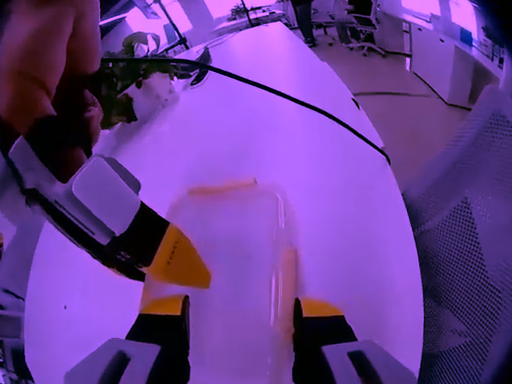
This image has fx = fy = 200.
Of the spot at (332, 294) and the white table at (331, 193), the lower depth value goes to the spot at (332, 294).
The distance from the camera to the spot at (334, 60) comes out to two hundred eleven centimetres.
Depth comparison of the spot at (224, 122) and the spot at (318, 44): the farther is the spot at (318, 44).
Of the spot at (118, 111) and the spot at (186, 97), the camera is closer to the spot at (118, 111).
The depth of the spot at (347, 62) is two hundred one centimetres.
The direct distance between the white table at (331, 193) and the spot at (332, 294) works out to eleven centimetres.
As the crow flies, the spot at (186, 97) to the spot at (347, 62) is two hundred fifty-one centimetres.
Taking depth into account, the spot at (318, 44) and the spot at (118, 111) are three hundred fifty-four centimetres apart.
